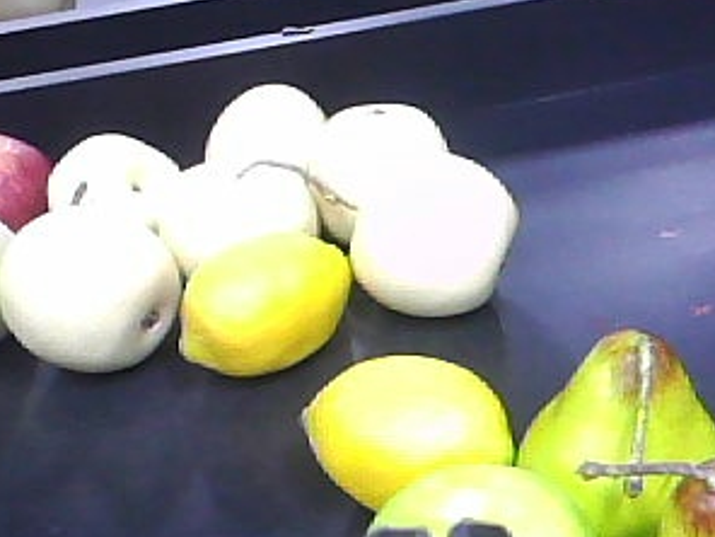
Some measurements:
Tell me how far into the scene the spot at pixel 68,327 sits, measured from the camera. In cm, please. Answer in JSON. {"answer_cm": 58.5}
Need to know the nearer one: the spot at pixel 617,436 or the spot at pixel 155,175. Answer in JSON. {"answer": "spot at pixel 617,436"}
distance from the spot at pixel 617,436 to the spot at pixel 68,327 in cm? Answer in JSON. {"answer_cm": 29.1}
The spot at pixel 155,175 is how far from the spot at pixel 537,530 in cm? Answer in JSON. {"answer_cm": 37.9}
